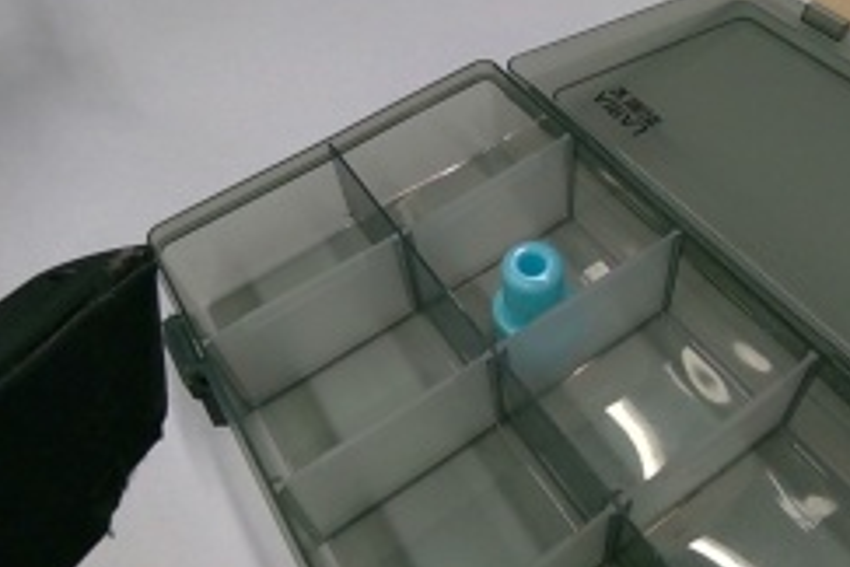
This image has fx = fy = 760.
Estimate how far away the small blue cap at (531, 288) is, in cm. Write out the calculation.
Real size ≈ 1.9 cm
Opposite edges: (498, 288), (564, 288)
Apparent size = 564 − 498 = 66 px
Distance = focal length × real size / apparent size = 760 × 1.9 / 66 = 21.9 cm
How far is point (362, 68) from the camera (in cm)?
34.0
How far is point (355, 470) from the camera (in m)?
0.193
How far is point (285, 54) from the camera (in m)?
0.353
